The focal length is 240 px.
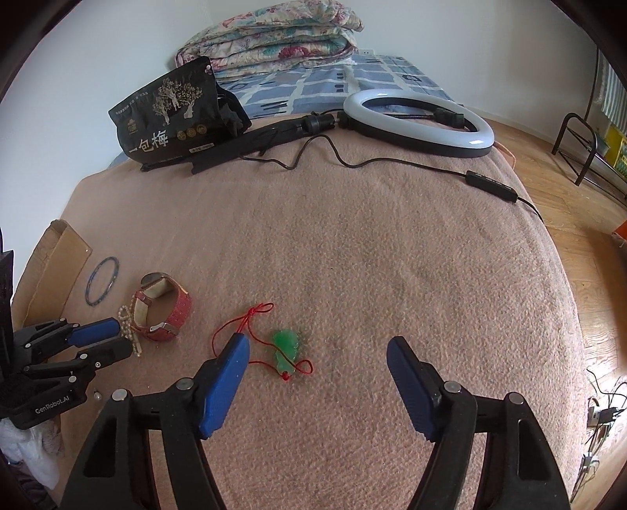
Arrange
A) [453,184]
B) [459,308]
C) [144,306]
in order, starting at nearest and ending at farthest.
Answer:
1. [459,308]
2. [144,306]
3. [453,184]

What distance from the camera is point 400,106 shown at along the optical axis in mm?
364

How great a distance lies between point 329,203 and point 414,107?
1.122ft

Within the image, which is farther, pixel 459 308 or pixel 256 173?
pixel 256 173

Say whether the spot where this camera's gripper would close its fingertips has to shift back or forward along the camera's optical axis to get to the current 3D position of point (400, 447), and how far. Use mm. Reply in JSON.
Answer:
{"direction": "back", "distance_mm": 18}

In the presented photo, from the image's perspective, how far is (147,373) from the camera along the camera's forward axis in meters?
0.15

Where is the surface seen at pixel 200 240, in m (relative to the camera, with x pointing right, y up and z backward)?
(-0.114, 0.032, -0.218)

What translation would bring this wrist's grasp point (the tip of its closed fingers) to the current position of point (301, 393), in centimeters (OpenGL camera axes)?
(-1.0, -3.8, -0.8)

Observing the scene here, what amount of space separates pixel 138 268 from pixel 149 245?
0.102 ft

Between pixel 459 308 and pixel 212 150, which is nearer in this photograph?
pixel 459 308

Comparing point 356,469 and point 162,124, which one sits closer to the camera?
point 356,469

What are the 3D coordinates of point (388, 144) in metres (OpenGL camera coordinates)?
(0.093, 0.165, -0.270)

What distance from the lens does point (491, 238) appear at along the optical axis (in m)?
0.18

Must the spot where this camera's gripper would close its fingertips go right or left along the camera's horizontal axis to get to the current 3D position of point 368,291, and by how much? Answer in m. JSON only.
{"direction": "right", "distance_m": 0.036}

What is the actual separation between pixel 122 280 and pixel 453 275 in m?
0.33

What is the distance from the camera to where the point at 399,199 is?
0.707ft

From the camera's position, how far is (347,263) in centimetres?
18.4

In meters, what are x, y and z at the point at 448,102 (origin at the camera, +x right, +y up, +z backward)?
(0.257, 0.330, -0.328)

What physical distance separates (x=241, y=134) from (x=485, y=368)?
39.4 centimetres

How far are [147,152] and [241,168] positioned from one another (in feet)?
0.67

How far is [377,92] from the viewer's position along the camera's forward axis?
0.35m

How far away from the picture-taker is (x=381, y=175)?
23.7 cm

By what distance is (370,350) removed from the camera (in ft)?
0.48

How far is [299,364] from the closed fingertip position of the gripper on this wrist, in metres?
0.03

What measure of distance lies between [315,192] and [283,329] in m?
0.14

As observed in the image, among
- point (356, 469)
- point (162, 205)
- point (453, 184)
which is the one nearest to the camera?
point (356, 469)

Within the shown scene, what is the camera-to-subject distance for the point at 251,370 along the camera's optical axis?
148mm
